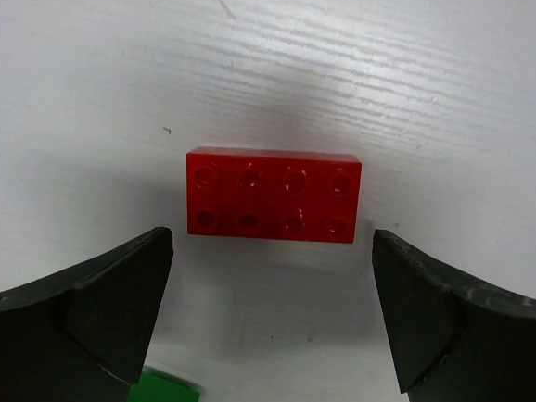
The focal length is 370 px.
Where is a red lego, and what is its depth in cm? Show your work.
Location: (246, 193)
Opposite edges: (187, 189), (357, 199)
Span in the image = sqrt((357 - 187)^2 + (199 - 189)^2) = 170 px
Real span ≈ 6.2 cm
Distance from the camera = focal length * real span / span in the image = 370 * 6.2 / 170 = 13.5 cm
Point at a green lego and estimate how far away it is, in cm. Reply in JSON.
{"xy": [157, 396], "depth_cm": 16.5}
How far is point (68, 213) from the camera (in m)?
0.159
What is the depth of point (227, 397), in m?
0.182
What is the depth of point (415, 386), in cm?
10.0
